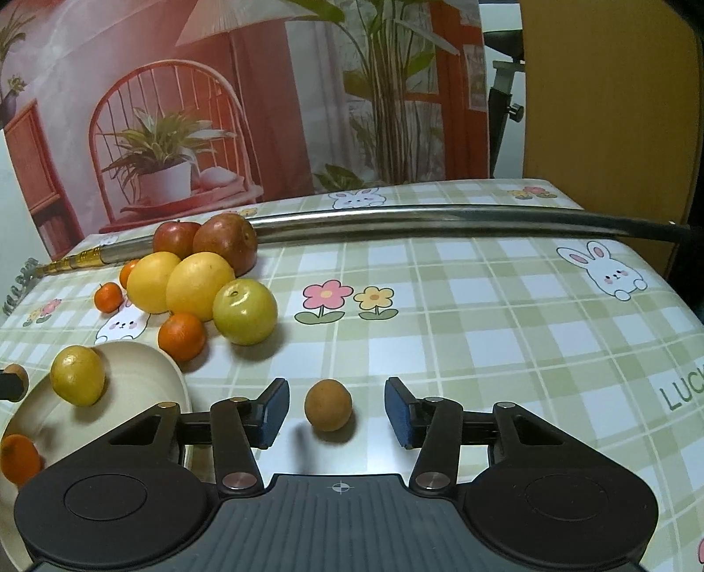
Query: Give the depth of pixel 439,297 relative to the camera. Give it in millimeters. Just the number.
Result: 246
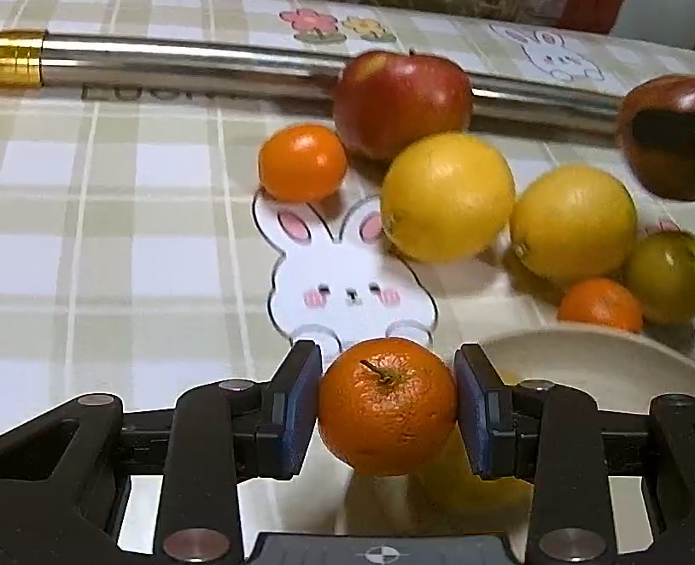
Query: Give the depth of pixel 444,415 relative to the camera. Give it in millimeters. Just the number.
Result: 136
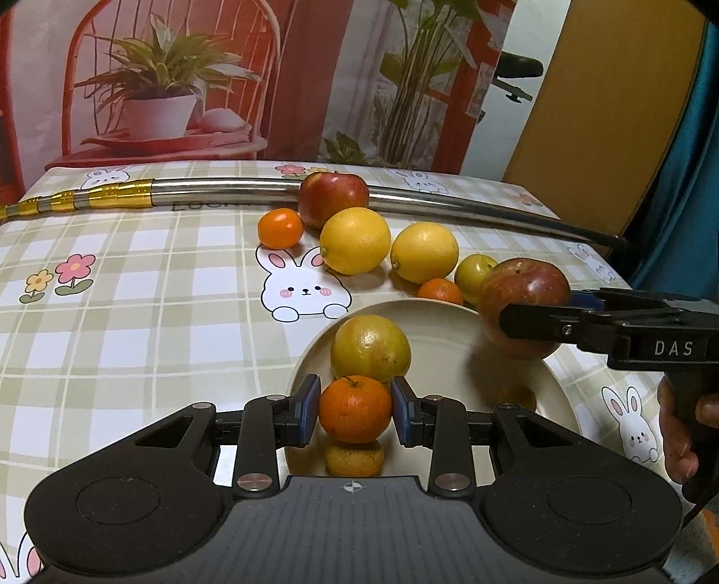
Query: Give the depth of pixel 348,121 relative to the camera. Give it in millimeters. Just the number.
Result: 631
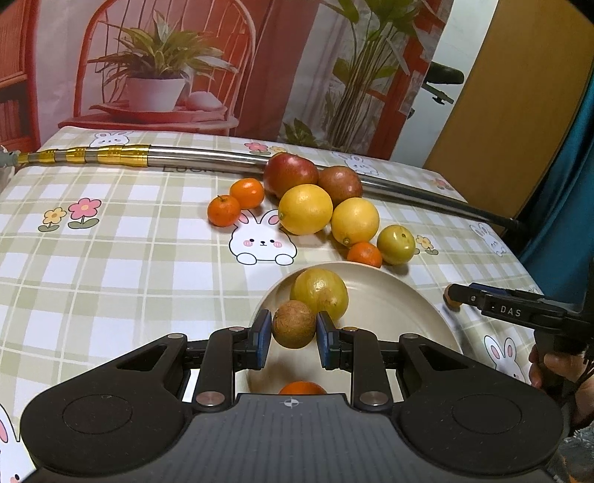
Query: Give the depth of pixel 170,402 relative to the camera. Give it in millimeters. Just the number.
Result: 55
